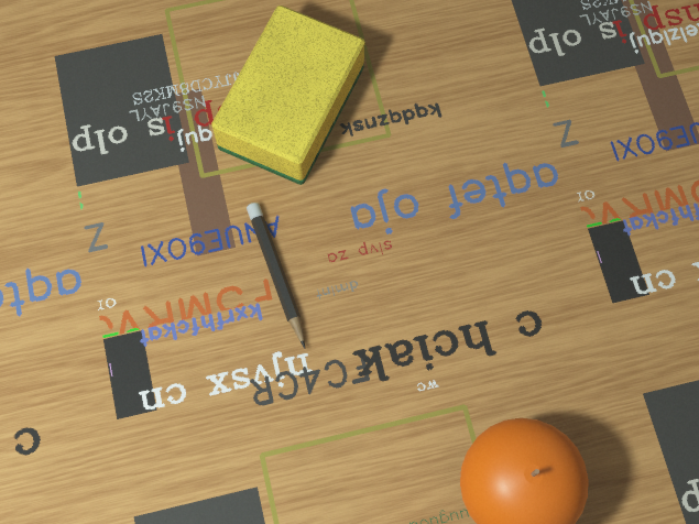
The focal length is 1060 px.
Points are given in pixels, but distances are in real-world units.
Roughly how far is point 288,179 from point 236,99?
59mm

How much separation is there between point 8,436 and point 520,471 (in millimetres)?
291

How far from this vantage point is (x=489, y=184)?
66.0 centimetres

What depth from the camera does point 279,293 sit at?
2.069 feet

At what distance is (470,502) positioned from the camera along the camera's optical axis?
0.558m

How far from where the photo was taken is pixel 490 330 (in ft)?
2.066

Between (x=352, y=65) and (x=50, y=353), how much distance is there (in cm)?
25.1

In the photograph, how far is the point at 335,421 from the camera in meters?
0.612

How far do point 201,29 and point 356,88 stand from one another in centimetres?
11.0

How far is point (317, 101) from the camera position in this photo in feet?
2.098

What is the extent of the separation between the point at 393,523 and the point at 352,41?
0.950 ft

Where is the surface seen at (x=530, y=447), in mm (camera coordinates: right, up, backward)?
(93, -96, -547)

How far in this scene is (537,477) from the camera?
540 mm

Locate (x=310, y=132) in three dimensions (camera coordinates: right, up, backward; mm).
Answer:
(-23, 77, -633)

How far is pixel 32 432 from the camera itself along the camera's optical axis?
60.9cm

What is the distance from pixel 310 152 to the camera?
0.639m

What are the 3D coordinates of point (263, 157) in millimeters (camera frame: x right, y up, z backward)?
(-52, 63, -644)

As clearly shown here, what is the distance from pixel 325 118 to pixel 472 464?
22.4 cm
